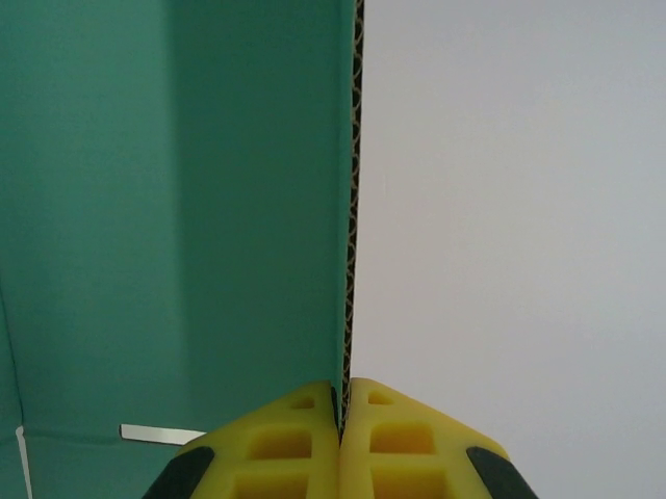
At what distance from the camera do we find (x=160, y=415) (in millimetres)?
139

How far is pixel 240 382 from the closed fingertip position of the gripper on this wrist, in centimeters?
5.0

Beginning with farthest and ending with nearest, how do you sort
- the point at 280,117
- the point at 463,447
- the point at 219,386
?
1. the point at 219,386
2. the point at 280,117
3. the point at 463,447

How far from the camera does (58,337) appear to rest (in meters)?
0.135

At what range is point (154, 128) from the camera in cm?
11.4

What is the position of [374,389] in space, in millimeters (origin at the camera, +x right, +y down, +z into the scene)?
(8, 30, 86)

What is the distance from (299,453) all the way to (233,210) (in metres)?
0.071

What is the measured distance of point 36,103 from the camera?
0.380ft

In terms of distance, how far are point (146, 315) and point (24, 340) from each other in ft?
0.144

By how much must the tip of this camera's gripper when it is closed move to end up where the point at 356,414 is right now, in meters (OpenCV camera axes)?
(0.003, -0.006, -0.020)

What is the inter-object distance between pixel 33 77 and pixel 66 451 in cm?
12.7

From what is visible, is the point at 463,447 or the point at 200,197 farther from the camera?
the point at 200,197

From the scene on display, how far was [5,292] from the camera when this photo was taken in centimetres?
13.1

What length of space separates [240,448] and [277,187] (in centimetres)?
7.1

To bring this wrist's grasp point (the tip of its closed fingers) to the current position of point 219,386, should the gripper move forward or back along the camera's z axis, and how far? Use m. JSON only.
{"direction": "forward", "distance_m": 0.039}

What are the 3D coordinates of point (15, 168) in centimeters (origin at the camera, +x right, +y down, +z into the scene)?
(-9.6, -2.4, 12.1)

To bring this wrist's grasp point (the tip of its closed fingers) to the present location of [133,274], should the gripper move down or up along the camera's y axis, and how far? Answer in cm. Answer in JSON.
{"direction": "up", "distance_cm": 2.7}

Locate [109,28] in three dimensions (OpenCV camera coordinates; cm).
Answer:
(-6.1, -6.0, 10.9)

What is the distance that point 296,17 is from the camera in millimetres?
105

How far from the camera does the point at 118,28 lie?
10.9cm

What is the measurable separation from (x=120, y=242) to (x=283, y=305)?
0.178 ft

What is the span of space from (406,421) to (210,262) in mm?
78

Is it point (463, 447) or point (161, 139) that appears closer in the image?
point (463, 447)

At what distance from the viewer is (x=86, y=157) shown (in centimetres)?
11.9

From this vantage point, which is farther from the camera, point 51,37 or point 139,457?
point 139,457

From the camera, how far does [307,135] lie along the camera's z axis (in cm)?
11.2

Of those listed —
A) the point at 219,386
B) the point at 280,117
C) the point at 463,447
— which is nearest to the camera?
the point at 463,447
